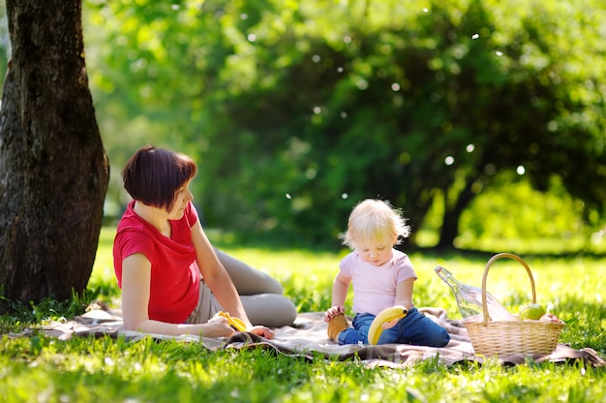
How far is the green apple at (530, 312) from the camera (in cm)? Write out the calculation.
Edge pixels: (519, 312), (545, 312)
Physical size ≈ 14.0 cm
Size in pixels = 545 − 519 = 26 px
Focal length ≈ 730 px
Distance from the camera = focal length × physical size / size in pixels = 730 × 14.0 / 26 = 393.1 cm
